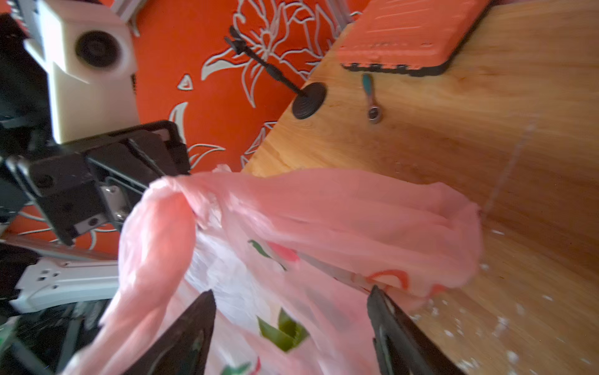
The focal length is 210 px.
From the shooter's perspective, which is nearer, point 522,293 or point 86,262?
point 522,293

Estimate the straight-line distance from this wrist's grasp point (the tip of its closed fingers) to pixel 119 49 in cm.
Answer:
17.1

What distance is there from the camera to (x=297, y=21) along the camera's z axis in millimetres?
649

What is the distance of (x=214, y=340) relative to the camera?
126 millimetres

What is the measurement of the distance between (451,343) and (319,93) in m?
0.546

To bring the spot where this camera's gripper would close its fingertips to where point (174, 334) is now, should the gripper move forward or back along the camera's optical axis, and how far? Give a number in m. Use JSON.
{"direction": "back", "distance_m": 0.026}

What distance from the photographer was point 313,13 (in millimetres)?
664

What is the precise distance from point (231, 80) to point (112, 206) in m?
0.561

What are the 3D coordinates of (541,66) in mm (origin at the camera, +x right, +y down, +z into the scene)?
(360, -156, 302)

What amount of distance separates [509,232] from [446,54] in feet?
0.938

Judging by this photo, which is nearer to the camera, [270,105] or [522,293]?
[522,293]

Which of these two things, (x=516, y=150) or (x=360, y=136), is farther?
(x=360, y=136)

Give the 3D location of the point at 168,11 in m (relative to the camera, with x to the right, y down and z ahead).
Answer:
(-0.291, -0.372, 0.488)

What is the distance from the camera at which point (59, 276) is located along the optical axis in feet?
1.028

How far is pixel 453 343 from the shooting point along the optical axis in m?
0.241

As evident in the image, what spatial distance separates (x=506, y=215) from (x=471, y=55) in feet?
0.922

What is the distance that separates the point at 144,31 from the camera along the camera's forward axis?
1.579 ft

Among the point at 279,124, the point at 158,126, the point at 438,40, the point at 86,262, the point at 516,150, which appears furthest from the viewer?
the point at 279,124

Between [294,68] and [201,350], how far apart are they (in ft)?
2.464

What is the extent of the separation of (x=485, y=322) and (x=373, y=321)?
0.239 meters

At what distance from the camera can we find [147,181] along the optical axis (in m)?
0.132

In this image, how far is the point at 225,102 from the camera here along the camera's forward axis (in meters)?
0.637

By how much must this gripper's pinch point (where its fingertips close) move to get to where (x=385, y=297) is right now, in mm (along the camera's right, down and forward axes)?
(39, -5, -6)

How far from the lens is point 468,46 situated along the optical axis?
38.4 cm

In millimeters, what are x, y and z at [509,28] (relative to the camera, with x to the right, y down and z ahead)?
(366, -242, 352)

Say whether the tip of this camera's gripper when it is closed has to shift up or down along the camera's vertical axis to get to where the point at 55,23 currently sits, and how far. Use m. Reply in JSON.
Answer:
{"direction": "up", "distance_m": 0.127}

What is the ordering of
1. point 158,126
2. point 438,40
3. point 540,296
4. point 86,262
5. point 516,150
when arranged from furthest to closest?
1. point 438,40
2. point 86,262
3. point 516,150
4. point 540,296
5. point 158,126
